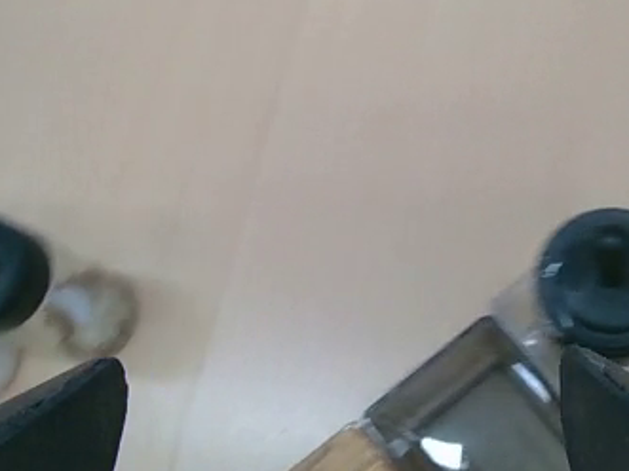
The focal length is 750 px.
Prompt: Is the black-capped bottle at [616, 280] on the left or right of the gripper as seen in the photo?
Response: right

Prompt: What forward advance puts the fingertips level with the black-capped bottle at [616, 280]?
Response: around 10 centimetres

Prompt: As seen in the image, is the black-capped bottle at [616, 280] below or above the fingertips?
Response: above

